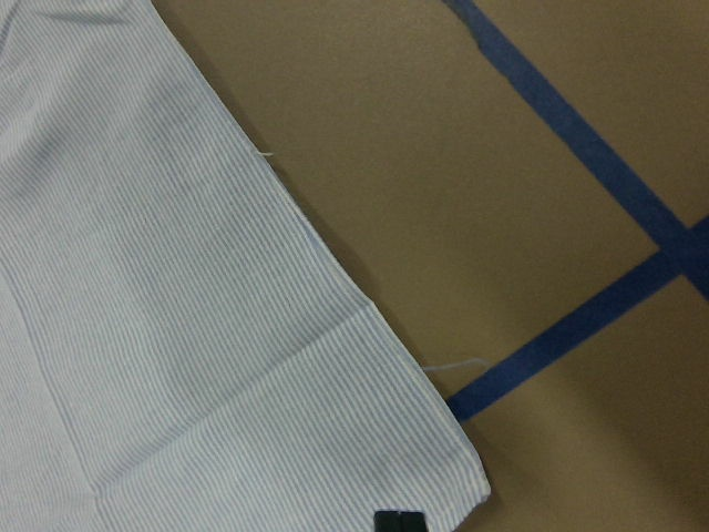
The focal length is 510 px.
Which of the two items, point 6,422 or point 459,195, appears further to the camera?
point 6,422

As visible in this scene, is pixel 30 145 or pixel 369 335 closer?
pixel 369 335

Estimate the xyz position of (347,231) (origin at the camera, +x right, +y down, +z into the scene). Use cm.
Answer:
(-0.3, -1.3, 20.6)

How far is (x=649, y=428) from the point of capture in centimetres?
16.3

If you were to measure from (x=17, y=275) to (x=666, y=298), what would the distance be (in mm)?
296

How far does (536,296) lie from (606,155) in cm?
5.3

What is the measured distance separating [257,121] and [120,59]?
9.1 centimetres

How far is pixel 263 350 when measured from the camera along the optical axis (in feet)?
0.698

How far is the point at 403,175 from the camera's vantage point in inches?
7.83

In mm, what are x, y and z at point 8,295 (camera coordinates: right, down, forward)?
(-183, 16, 269)

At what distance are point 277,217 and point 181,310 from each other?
0.062m

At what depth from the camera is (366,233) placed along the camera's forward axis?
0.203 metres

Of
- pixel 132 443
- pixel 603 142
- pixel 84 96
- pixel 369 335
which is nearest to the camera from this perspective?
pixel 603 142

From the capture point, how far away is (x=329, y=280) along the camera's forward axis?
203 mm

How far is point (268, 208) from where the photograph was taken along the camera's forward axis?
0.715ft

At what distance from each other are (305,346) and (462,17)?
14.2 cm

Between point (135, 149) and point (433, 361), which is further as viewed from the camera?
point (135, 149)

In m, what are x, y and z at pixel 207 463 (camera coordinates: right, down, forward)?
(-0.063, 0.085, 0.218)

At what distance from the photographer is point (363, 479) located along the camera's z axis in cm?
19.3

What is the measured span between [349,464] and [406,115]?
0.137 m

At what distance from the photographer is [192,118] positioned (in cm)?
23.8

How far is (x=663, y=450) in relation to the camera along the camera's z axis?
0.161 meters

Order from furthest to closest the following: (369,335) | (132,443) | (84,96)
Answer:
(84,96)
(132,443)
(369,335)
